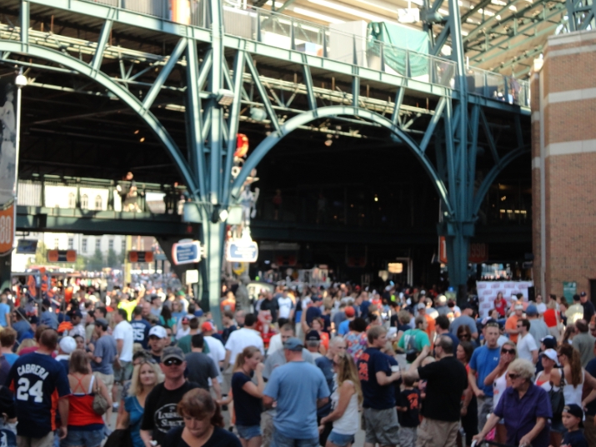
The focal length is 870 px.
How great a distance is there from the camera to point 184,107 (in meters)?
24.4

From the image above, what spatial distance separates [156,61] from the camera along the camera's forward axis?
916 inches

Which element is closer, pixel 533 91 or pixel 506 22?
pixel 533 91

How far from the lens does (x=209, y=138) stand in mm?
23712

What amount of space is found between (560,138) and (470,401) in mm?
20762

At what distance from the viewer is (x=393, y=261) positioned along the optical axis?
158ft

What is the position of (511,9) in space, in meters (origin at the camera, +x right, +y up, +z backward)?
(11.37, 11.40, -46.72)

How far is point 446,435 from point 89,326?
304 inches

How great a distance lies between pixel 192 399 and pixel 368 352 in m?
4.52

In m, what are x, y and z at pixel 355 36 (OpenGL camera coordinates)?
(1.85, 6.03, -28.15)

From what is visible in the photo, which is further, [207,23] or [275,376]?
[207,23]

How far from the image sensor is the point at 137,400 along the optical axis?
755 centimetres

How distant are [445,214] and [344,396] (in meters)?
25.0

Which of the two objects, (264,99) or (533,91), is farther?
(533,91)

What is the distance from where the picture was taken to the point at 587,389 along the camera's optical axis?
9.20 metres

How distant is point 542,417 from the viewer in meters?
7.71

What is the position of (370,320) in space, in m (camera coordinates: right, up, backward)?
(1.28, -1.71, -15.47)

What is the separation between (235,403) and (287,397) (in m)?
0.69

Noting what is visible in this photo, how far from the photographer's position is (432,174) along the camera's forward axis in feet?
104

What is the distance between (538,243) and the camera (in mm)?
31523

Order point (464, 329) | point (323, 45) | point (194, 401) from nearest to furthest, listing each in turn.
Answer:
point (194, 401), point (464, 329), point (323, 45)

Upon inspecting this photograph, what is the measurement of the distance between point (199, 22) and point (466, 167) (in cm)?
1307

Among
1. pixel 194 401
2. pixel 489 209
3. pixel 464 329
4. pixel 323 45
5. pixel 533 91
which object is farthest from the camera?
pixel 489 209
